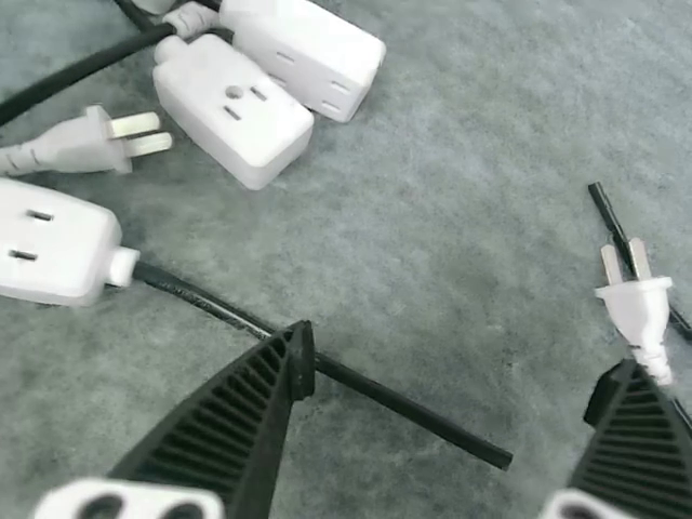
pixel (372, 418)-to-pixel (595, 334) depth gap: 28 millimetres
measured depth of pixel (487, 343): 176 millimetres
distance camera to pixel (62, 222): 139 millimetres
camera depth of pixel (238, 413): 93 millimetres
